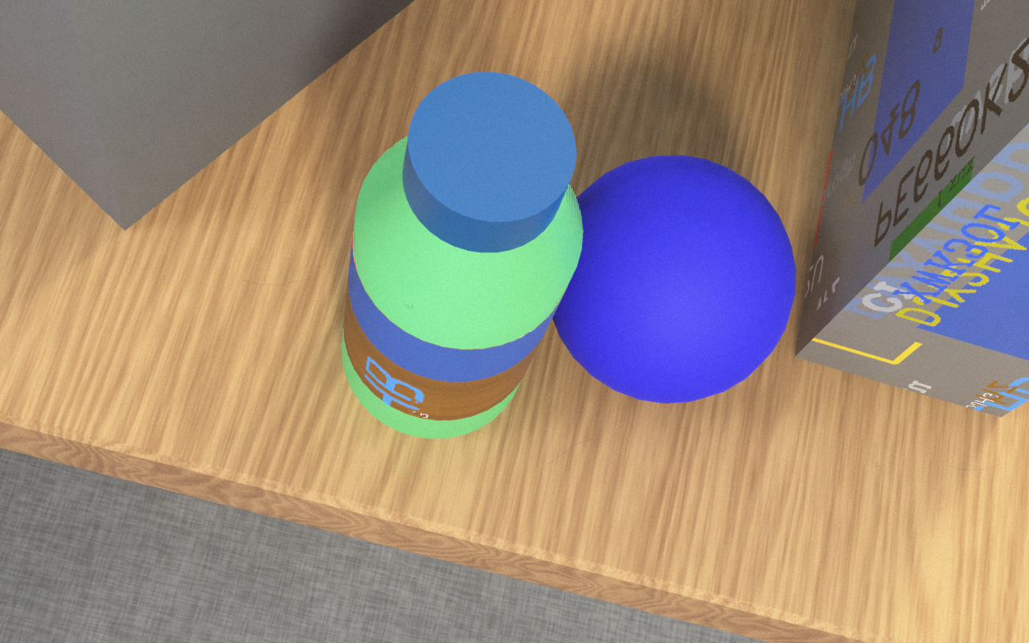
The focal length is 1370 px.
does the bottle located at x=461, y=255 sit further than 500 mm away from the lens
No
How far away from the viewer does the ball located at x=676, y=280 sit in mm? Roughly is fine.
293 mm
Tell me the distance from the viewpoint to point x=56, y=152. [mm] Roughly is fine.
332 mm
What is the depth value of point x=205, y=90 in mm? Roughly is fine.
316 mm
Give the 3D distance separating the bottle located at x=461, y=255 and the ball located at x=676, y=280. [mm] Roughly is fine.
62 mm
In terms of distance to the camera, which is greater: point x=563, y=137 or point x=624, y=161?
Point x=624, y=161
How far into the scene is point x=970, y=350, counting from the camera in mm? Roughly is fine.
324 mm
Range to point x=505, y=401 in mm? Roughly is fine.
325 mm
